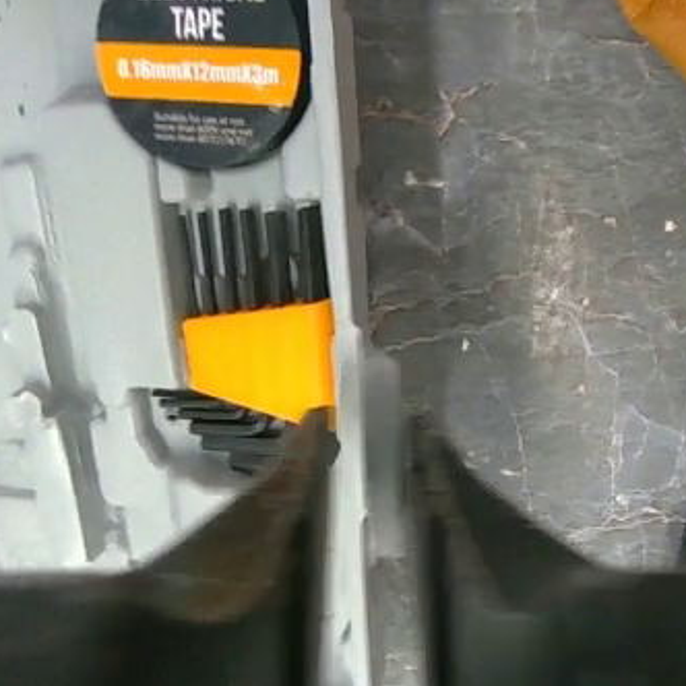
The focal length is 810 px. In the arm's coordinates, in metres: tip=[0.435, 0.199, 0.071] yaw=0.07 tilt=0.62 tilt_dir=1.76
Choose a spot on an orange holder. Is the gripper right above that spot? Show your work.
Orange holder: pixel (257, 350)
Where the gripper would land: (388, 344)
Gap right in the picture ≈ -0.026 m
Gap up in the picture ≈ 0.007 m
Picture right, in the arm's axes = (cos(yaw), sin(yaw)) = (cos(0.07), sin(0.07)) = (0.998, 0.070)
Picture up, in the arm's axes = (-sin(yaw), cos(yaw)) = (-0.070, 0.998)
Move = gap right × picture right + gap up × picture up = -0.026 × (0.998, 0.070) + 0.007 × (-0.070, 0.998) = (-0.026, 0.005) m
Goal = tip + move = (0.435, 0.199) + (-0.026, 0.005) = (0.409, 0.204) m
Distance to move = √((-0.026)² + 0.005²) = 0.026 m
Lined up (within 0.02 m)? 0.026 ≥ 0.02, so no
